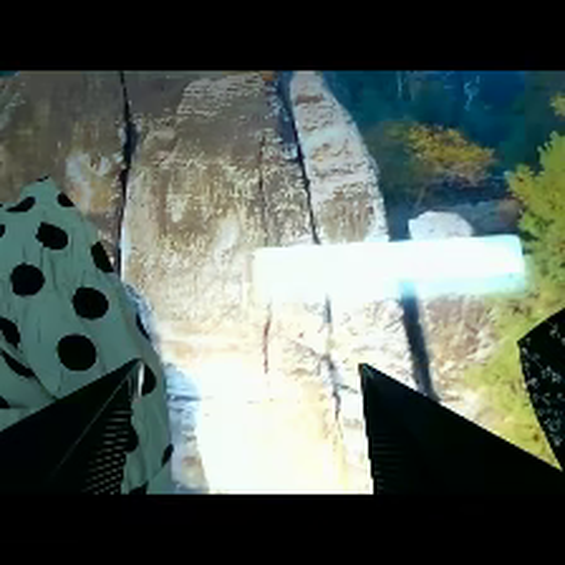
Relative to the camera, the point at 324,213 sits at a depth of 34.4 centimetres.
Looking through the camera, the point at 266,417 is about 29.7 centimetres away.
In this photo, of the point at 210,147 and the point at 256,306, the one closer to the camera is the point at 256,306.
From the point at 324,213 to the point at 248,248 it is 5.0 centimetres.
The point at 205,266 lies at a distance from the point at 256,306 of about 4.1 centimetres.
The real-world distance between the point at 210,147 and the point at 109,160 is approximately 6.9 centimetres.
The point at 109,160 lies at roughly 38.7 centimetres from the camera.
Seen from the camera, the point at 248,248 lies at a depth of 34.0 centimetres.
